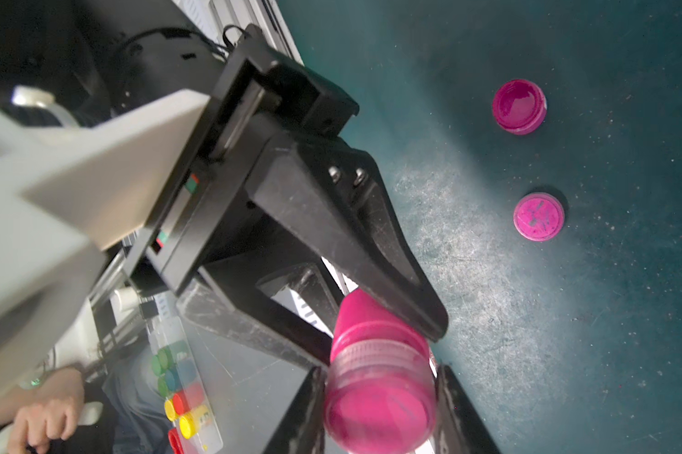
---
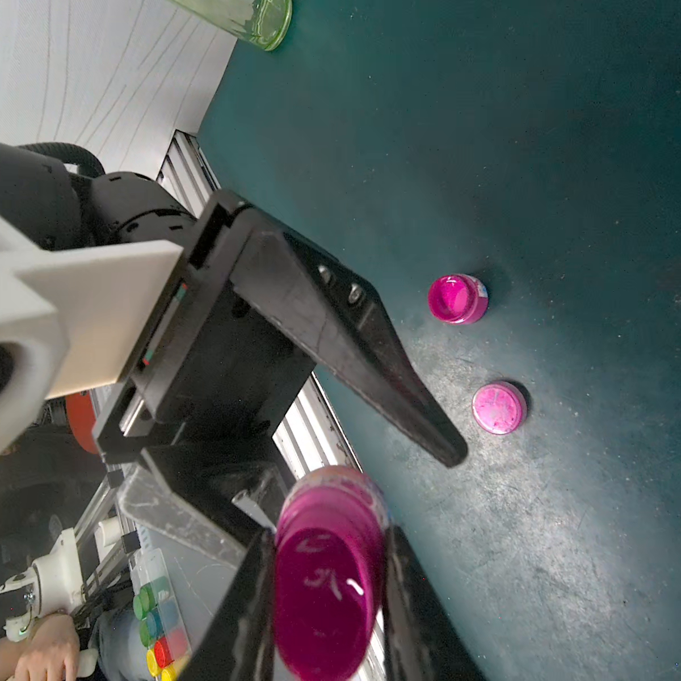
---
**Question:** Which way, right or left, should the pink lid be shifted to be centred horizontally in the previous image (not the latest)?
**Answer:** left

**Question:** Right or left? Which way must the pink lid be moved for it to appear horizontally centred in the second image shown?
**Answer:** left

